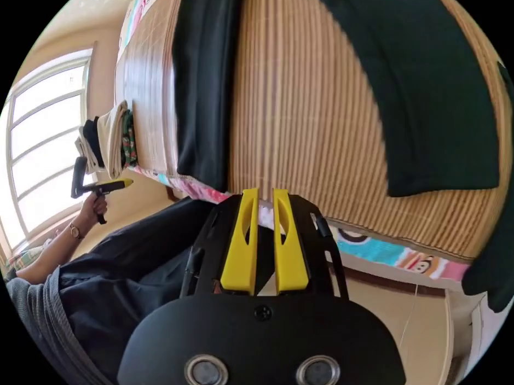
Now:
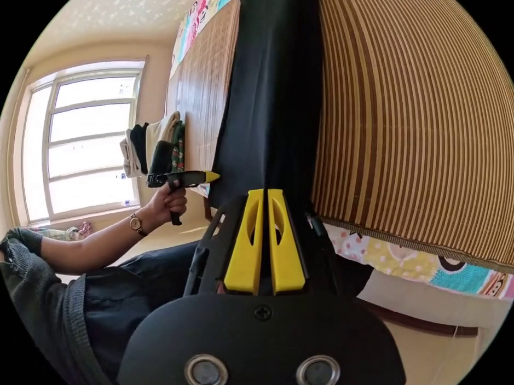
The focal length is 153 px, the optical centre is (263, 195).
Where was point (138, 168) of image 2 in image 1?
[95, 163]
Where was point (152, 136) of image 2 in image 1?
[104, 129]
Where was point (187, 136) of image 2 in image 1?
[136, 125]
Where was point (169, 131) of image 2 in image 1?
[119, 122]
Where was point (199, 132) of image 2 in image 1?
[146, 119]
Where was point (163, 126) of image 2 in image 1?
[113, 117]
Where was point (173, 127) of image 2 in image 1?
[121, 117]
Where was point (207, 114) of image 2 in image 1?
[149, 105]
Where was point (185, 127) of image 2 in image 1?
[133, 116]
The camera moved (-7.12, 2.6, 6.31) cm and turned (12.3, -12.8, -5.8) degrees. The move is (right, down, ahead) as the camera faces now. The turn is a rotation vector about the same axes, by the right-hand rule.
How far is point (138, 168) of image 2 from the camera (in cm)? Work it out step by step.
Same point in image 1: (95, 163)
Lens distortion: too large to triangulate
Estimated depth ≈ 72.5 cm
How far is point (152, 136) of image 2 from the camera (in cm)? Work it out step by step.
Same point in image 1: (104, 129)
Lens distortion: too large to triangulate
Estimated depth ≈ 67.4 cm
